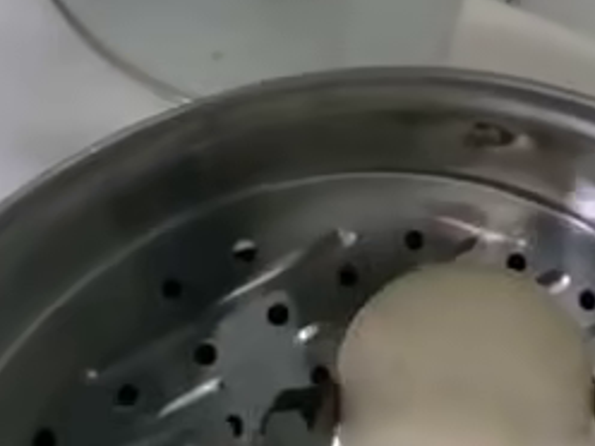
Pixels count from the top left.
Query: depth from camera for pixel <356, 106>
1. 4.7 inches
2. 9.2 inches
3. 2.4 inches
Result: 2.
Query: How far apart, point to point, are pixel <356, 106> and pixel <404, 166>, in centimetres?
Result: 2.8 centimetres
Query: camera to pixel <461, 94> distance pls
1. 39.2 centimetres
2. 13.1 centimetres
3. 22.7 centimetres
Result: 3.
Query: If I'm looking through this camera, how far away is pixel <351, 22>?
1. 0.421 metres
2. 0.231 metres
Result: 1.
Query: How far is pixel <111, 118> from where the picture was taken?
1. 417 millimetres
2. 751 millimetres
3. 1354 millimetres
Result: 1.
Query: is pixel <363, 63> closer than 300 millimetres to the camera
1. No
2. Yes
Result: 1.
